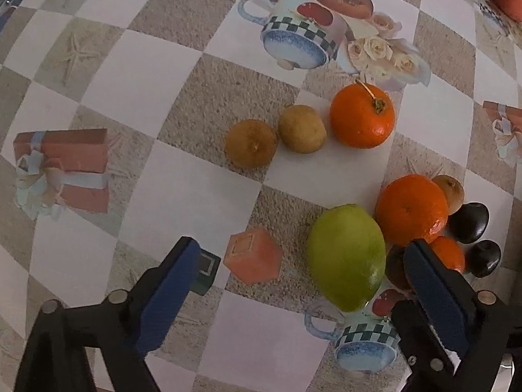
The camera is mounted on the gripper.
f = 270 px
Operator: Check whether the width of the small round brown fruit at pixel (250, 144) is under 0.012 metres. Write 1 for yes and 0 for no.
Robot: 0
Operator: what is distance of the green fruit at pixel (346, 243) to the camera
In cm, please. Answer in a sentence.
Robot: The distance from the camera to the green fruit at pixel (346, 243) is 11.7 centimetres.
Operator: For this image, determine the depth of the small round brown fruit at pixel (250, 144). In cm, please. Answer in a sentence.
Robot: The small round brown fruit at pixel (250, 144) is at a depth of 12.8 centimetres.
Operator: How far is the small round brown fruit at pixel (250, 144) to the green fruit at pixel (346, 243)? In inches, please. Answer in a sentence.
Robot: In the real scene, the small round brown fruit at pixel (250, 144) and the green fruit at pixel (346, 243) are separated by 2.5 inches, point to point.
